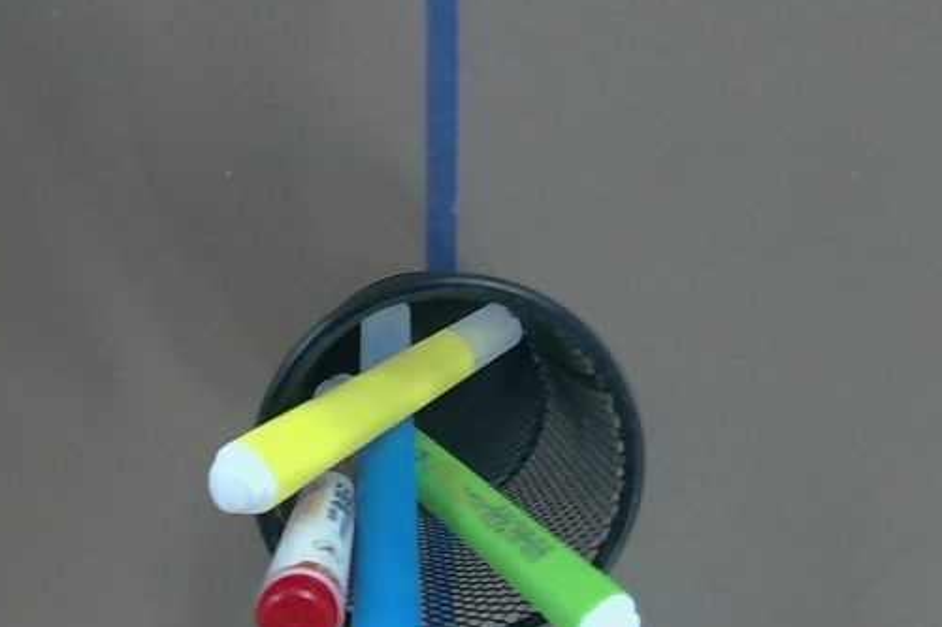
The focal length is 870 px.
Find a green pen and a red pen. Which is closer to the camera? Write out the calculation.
Green pen: at (524, 545), depth ≈ 20.2 cm
Red pen: at (308, 571), depth ≈ 15.7 cm
Comparison: 15.7 < 20.2
Closer: red pen
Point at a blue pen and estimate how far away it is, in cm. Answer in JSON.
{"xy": [387, 545], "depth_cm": 20.0}
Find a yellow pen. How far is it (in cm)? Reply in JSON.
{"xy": [364, 407], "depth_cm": 20.4}
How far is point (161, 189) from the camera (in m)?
0.28
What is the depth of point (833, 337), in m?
0.29
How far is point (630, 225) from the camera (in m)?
0.28
